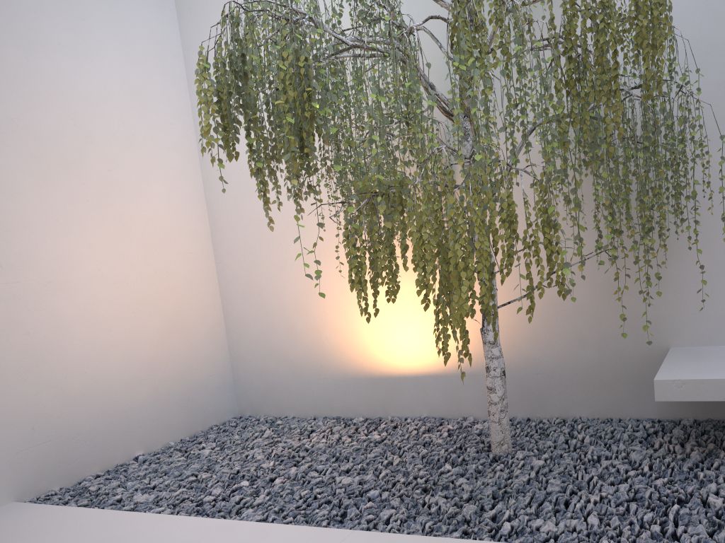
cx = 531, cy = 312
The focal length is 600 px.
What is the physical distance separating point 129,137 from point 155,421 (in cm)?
182

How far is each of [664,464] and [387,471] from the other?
53.6 inches

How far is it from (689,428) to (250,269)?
10.4ft

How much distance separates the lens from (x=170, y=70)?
4.04 meters

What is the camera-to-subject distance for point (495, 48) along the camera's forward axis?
2.06 meters

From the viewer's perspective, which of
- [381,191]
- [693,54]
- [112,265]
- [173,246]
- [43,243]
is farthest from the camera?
[173,246]

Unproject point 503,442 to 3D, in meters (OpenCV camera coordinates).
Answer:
(-0.12, 0.68, 3.10)

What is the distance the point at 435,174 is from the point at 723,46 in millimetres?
1825

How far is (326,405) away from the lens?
13.7 ft

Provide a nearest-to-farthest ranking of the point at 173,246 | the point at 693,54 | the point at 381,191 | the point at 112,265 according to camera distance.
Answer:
the point at 381,191
the point at 693,54
the point at 112,265
the point at 173,246

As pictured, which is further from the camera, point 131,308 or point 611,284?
point 131,308

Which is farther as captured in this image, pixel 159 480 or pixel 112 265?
pixel 112 265

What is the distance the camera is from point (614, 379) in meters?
3.46

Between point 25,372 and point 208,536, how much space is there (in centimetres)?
165

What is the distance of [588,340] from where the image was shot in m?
3.47

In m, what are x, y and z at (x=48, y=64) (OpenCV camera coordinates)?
(-2.72, -1.38, 3.33)

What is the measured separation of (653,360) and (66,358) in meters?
3.31

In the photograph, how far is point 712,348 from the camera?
319 centimetres

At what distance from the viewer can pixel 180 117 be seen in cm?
410

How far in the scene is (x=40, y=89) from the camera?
328 centimetres

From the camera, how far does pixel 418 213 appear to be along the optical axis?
2036mm

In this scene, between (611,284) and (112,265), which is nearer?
(611,284)

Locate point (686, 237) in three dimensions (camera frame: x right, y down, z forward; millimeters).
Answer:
(835, -398, 3207)
